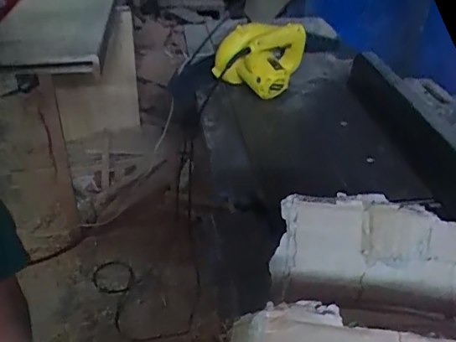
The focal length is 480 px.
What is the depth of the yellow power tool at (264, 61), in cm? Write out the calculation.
Edge pixels: (214, 60), (301, 60)
Real size across the line of sight ~ 21.5 cm
Size in pixels = 301 - 214 = 87 px
Distance from the camera = focal length * real size / size in pixels = 480 * 21.5 / 87 = 118.6 cm
